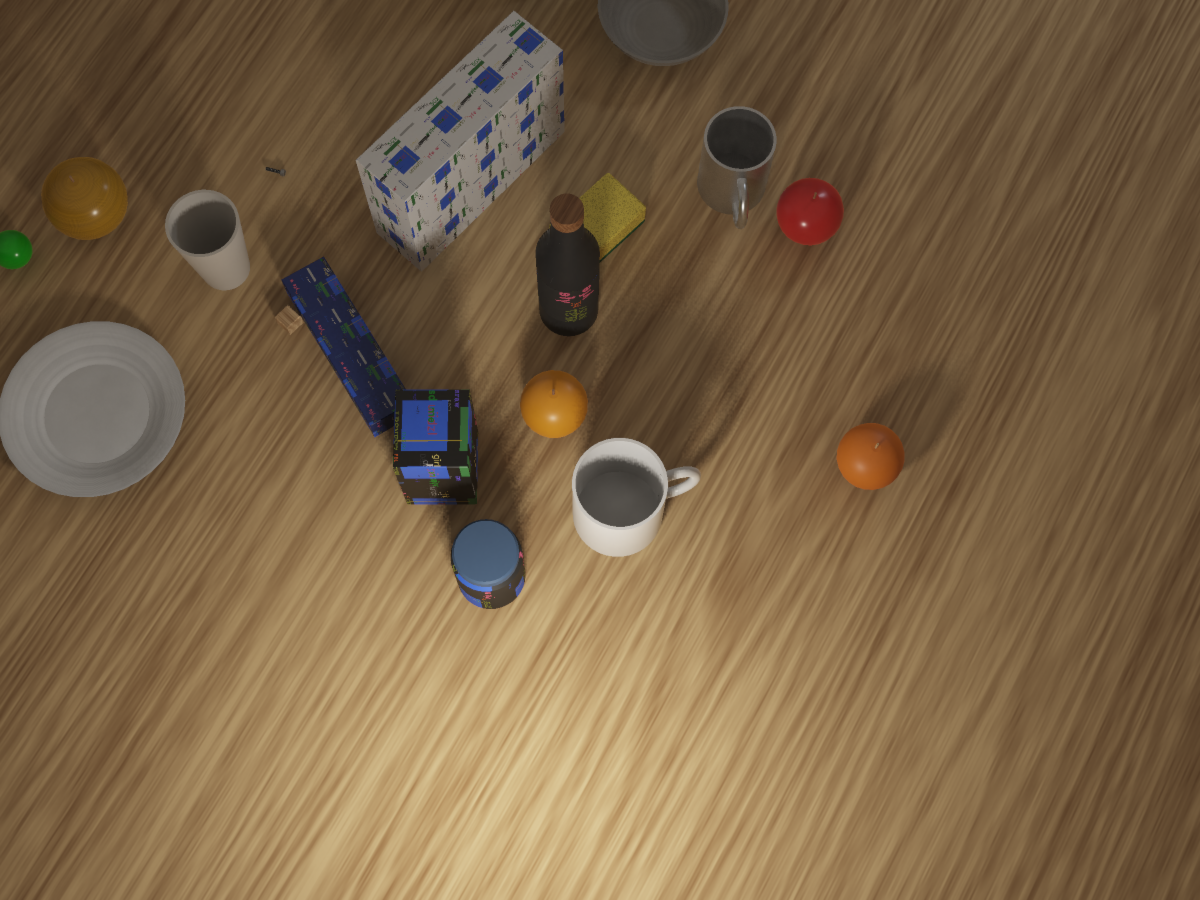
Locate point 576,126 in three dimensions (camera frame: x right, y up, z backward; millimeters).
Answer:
(-25, 340, -1678)

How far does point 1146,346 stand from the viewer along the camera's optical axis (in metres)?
1.61

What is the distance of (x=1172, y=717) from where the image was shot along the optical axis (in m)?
1.50

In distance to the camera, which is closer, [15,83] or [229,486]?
[229,486]

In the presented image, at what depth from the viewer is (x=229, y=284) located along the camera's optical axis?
1.60 meters

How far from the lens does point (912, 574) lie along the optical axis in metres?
1.54

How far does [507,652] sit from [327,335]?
0.36 metres

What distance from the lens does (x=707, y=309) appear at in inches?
63.72

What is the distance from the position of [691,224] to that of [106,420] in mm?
620

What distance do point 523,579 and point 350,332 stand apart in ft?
0.98

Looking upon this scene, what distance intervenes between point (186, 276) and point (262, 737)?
47.7 centimetres

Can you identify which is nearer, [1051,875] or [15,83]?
[1051,875]

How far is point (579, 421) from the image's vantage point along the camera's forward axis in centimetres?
154.2

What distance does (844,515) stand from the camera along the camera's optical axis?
155.7cm

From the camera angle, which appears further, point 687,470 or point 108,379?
point 108,379

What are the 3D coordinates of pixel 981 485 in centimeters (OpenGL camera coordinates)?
(37.5, -3.5, -156.7)

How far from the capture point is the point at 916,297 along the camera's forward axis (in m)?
1.62
